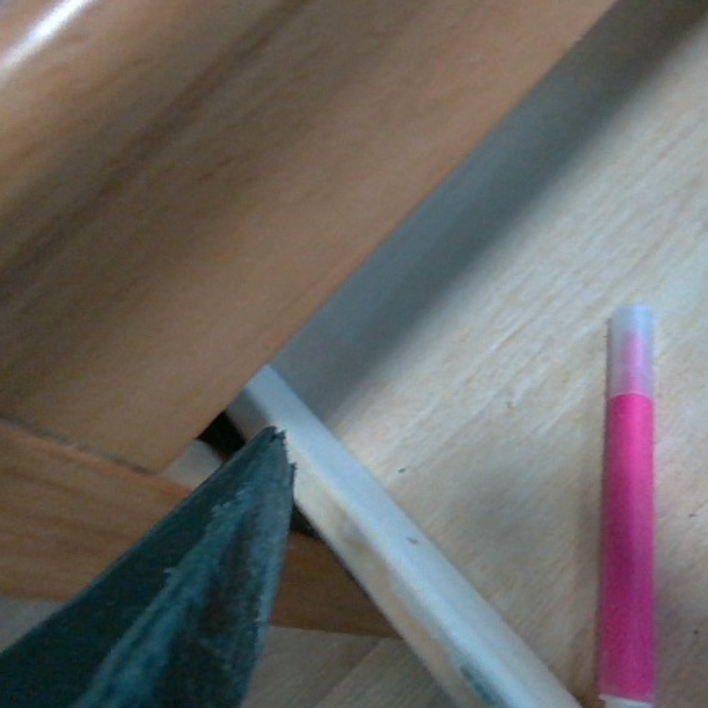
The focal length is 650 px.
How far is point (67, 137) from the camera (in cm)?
8.9
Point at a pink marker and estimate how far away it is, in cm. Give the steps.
Pixel: (627, 552)
Endpoints: (601, 506), (654, 506)
Size in pixels = 654 - 601 = 53 px
Real size: about 1.7 cm
Depth = focal length * real size / size in pixels = 650 * 1.7 / 53 = 20.8 cm
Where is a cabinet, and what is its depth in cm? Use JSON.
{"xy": [74, 23], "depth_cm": 8.3}
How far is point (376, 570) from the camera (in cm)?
17.2
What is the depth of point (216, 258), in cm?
12.8
